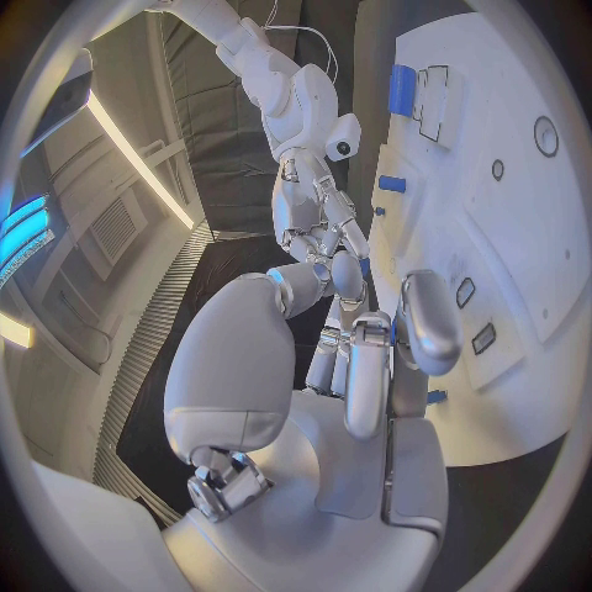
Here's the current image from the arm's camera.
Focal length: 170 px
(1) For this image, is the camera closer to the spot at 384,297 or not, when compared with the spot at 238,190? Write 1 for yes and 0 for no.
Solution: 1
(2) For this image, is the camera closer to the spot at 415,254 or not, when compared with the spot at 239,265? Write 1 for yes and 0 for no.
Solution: 1
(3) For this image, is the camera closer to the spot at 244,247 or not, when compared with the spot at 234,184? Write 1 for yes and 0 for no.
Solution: 0
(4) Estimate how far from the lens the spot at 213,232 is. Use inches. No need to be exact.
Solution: roughly 59 inches
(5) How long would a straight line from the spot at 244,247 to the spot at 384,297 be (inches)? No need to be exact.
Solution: roughly 48 inches
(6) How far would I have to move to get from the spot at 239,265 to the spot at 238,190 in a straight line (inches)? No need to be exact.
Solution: roughly 18 inches
